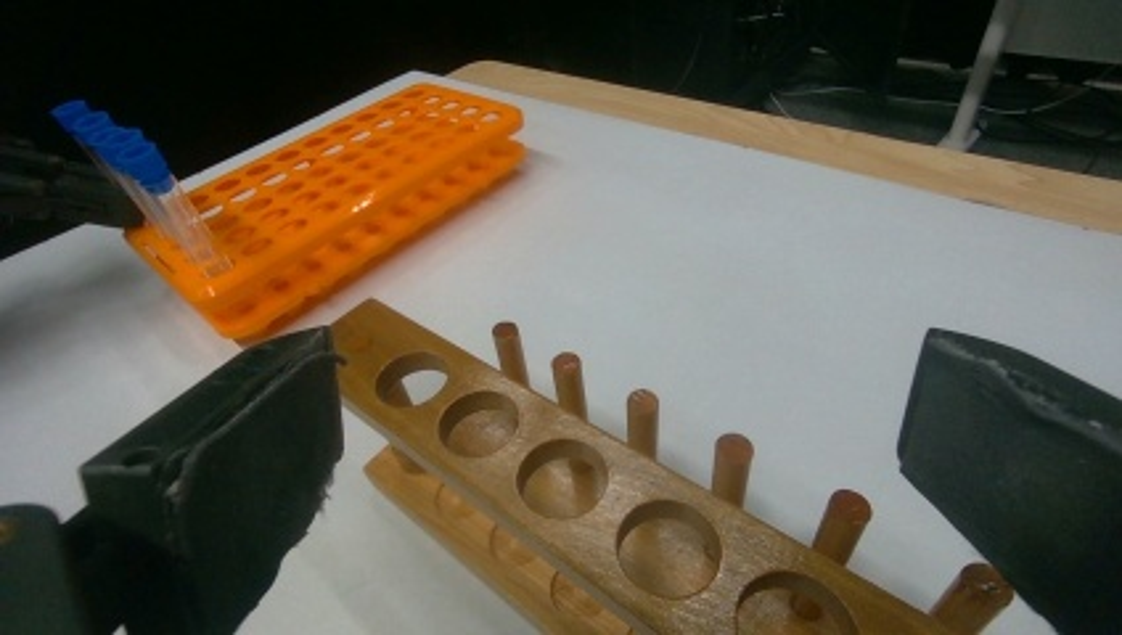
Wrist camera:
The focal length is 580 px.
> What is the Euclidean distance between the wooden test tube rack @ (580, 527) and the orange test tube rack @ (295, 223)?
277 mm
